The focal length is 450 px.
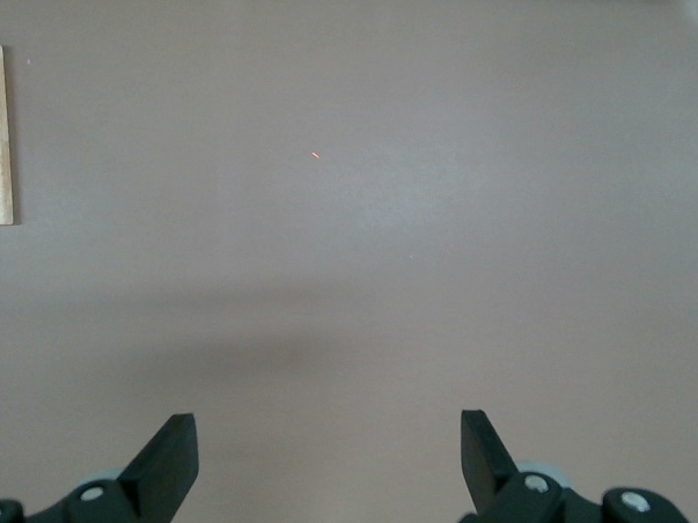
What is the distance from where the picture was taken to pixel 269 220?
62.4 cm

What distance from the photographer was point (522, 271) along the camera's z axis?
2.094 ft

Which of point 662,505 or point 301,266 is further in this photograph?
point 301,266

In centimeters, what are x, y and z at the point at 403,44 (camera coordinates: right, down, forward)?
(7.5, -30.1, 61.2)

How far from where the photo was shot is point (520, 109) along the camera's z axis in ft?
2.042

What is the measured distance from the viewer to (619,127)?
24.69 inches

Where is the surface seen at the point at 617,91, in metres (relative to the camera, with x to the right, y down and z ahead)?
(0.384, -0.243, 0.623)

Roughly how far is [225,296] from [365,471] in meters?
0.324

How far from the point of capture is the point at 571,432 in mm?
656

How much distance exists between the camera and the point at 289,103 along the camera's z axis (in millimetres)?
614

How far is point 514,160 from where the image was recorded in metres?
0.627

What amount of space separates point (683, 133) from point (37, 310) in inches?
37.37

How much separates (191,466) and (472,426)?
0.095 m

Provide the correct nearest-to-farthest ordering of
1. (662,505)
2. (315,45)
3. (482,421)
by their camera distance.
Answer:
1. (662,505)
2. (482,421)
3. (315,45)

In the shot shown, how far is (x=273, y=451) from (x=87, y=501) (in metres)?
0.589

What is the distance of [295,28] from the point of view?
1.993ft

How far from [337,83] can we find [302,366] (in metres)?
0.398

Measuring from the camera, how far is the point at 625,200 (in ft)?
2.083

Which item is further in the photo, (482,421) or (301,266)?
(301,266)

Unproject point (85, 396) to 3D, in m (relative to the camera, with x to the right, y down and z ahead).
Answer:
(-0.370, 0.189, 0.634)

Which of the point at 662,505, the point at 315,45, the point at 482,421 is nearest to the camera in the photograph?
the point at 662,505

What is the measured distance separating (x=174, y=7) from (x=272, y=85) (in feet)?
0.547
